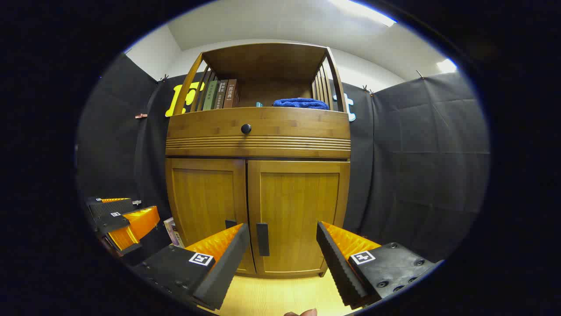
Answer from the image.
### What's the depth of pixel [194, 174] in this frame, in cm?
30.8 centimeters

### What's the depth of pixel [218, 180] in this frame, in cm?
31.3 centimeters

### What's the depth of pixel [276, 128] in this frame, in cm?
33.7 centimeters

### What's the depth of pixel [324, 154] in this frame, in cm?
34.7 centimeters

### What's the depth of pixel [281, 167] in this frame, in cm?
31.9 centimeters

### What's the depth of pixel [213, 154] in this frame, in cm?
31.2 centimeters

